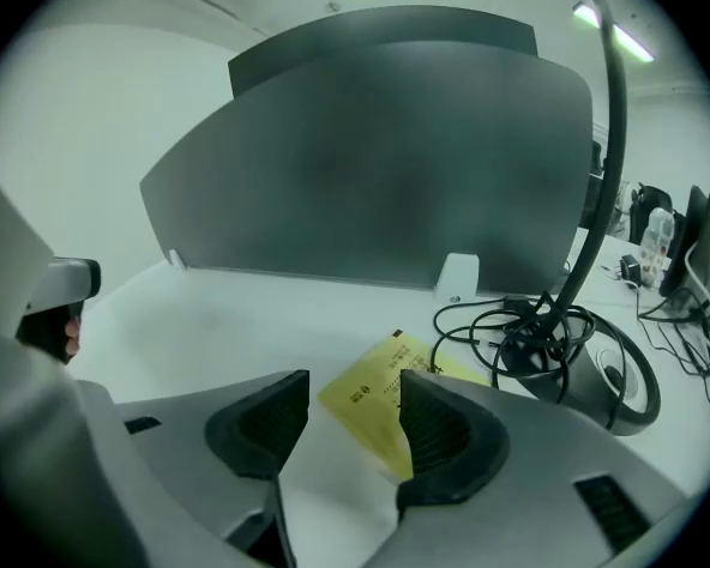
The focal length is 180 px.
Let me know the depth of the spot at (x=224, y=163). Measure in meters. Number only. 0.176
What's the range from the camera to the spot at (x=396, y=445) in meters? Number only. 0.084
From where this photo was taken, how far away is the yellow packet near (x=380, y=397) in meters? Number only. 0.110
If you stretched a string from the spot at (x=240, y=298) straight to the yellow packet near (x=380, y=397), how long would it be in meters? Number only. 0.218
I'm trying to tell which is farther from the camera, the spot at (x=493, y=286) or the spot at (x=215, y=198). spot at (x=215, y=198)
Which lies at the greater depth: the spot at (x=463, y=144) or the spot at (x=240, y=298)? spot at (x=240, y=298)
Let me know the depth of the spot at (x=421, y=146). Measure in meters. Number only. 0.124
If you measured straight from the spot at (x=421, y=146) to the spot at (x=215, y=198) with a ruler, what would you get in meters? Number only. 0.274
